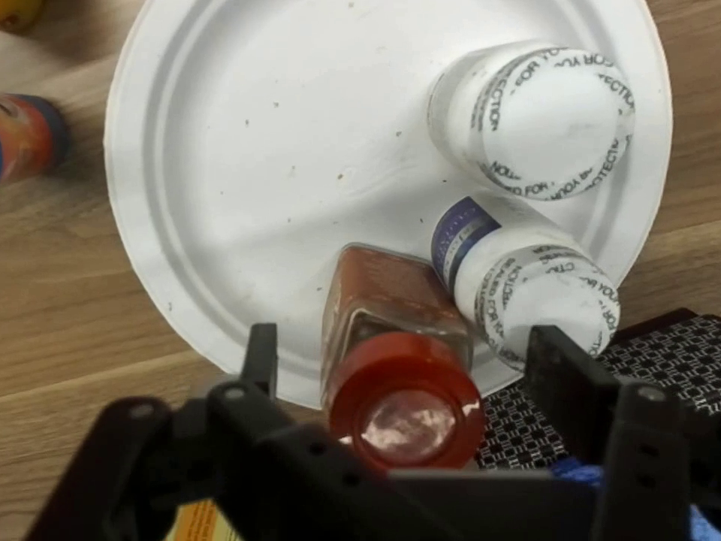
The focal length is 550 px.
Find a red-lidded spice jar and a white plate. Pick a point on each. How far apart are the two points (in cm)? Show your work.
Red-lidded spice jar: pixel (401, 397), depth ≈ 14.7 cm
White plate: pixel (274, 162), depth ≈ 23.7 cm
Offset in the image plane ≈ 8.9 cm
Depth offset = 23.7 - 14.7 = 9.0 cm
Straight-line distance = √(offset in the image plane² + depth offset²) = √(8.9² + 9.0²) = 12.7 cm
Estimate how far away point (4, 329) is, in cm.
27.5
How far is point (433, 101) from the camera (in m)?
0.205
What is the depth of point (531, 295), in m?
0.160
